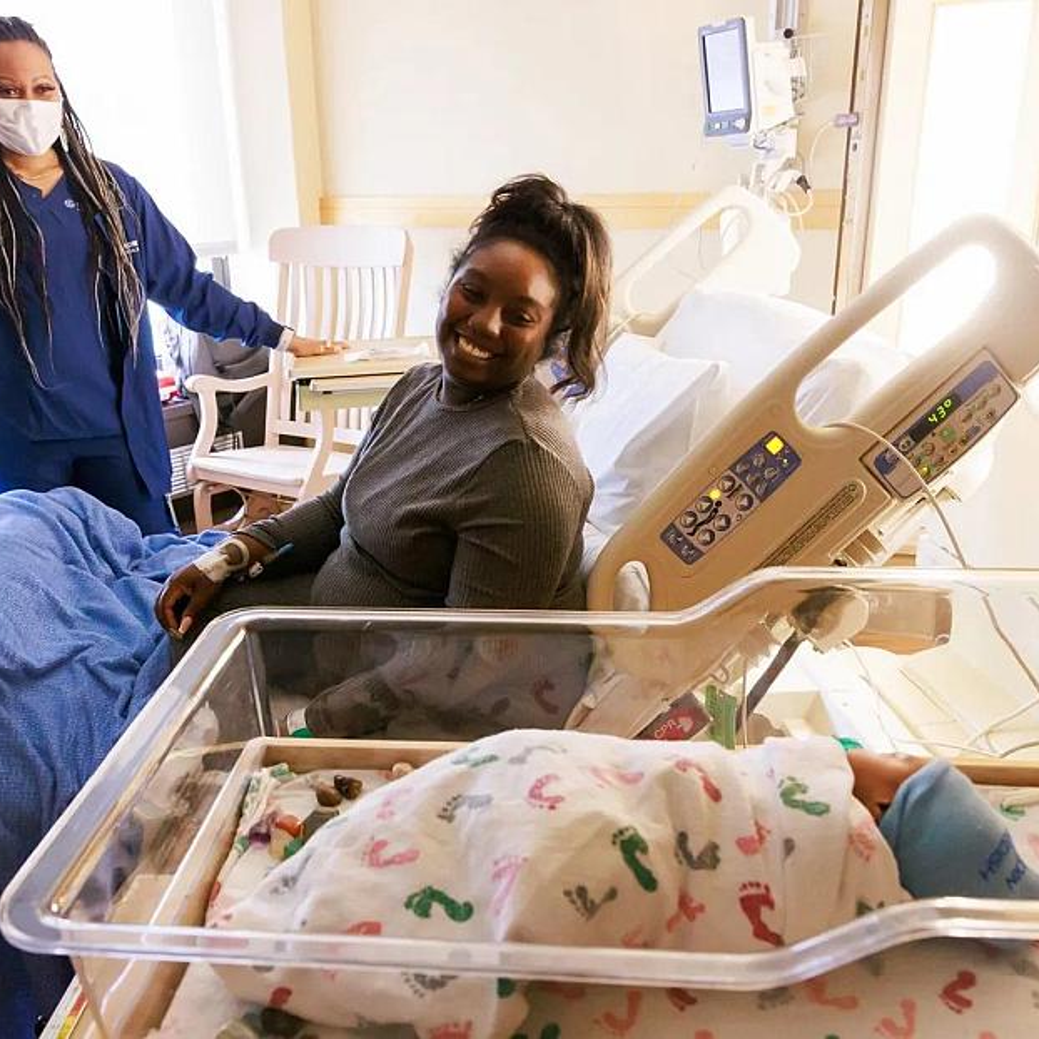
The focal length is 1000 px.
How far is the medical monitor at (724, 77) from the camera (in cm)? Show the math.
Edges: (722, 21), (730, 136)
Real span ≈ 29.7 cm
Span in pixels = sqrt((730 - 722)^2 + (136 - 21)^2) = 115 px
Distance from the camera = focal length * real span / span in pixels = 1000 * 29.7 / 115 = 258.3 cm
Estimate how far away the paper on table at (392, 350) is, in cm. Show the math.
Edges: (345, 350), (432, 346)
Real span ≈ 19.9 cm
Span in pixels = sqrt((432 - 345)^2 + (350 - 346)^2) = 87 px
Distance from the camera = focal length * real span / span in pixels = 1000 * 19.9 / 87 = 228.7 cm
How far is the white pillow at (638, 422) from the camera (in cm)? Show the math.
Edges: (696, 360), (587, 534)
Real span ≈ 37.5 cm
Span in pixels = sqrt((696 - 587)^2 + (534 - 360)^2) = 205 px
Distance from the camera = focal length * real span / span in pixels = 1000 * 37.5 / 205 = 182.9 cm
